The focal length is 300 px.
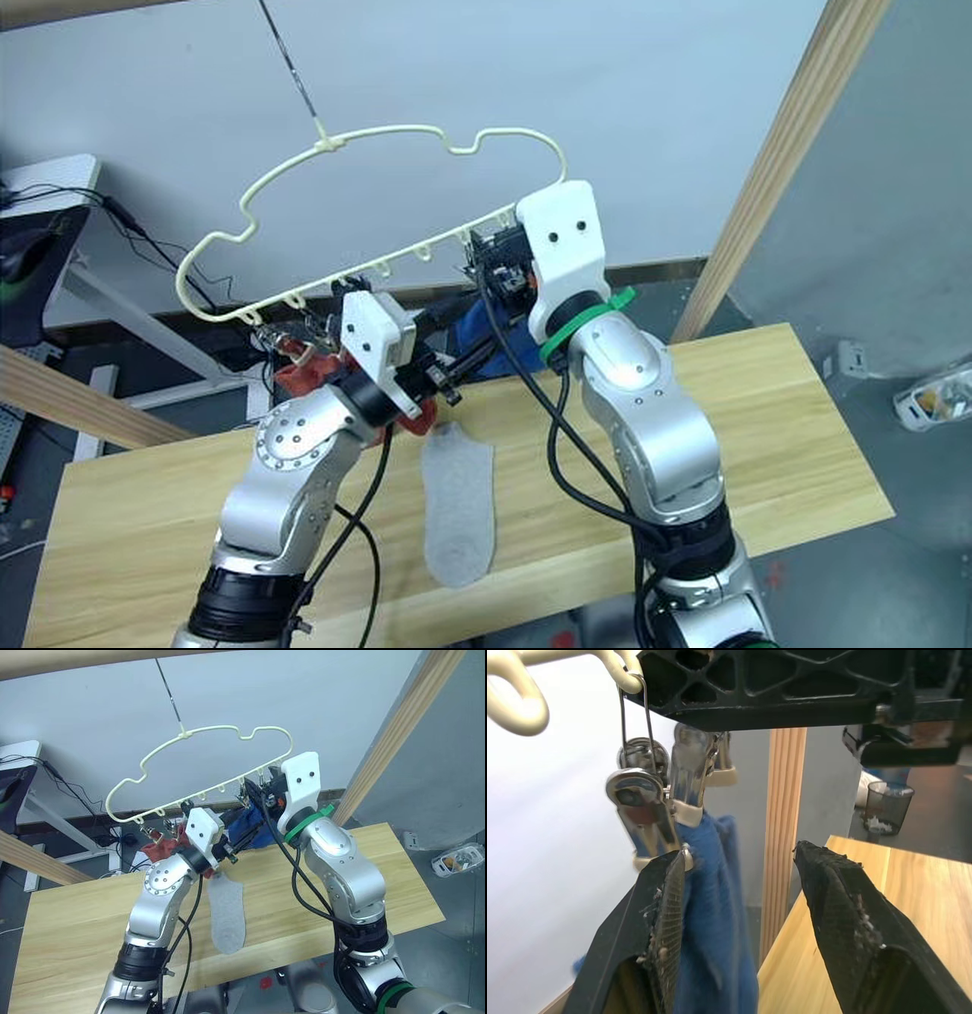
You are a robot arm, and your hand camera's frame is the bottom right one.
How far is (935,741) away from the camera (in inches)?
3.03

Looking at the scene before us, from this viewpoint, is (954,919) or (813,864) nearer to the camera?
(813,864)

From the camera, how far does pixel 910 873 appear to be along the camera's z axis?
0.41 meters

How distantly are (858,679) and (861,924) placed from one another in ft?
0.18

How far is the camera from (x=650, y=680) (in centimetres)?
7.5

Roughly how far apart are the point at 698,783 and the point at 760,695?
40mm

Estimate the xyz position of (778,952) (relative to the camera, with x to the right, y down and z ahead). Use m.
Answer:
(0.049, 0.122, 0.301)

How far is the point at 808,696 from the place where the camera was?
7.1 centimetres

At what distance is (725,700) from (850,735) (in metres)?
0.04

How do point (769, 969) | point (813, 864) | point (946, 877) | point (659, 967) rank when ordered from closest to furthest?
point (659, 967)
point (813, 864)
point (769, 969)
point (946, 877)

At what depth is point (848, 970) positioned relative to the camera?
0.07 metres

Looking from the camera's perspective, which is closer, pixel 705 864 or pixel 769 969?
pixel 705 864

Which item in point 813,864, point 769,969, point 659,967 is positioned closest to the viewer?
point 659,967

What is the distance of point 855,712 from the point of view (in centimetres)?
7.3

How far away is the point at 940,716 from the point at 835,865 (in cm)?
4.4

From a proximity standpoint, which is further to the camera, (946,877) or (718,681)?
(946,877)

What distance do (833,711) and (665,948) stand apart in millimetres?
69

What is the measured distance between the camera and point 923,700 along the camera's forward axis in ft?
0.22

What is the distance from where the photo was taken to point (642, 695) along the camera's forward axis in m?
0.08

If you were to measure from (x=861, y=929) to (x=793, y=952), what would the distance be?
26.1cm

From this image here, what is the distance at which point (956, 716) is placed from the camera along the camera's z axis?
70mm

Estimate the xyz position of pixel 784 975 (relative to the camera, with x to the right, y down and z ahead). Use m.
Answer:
(0.051, 0.134, 0.278)

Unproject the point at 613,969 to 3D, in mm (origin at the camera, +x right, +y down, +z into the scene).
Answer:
(-22, 26, 55)
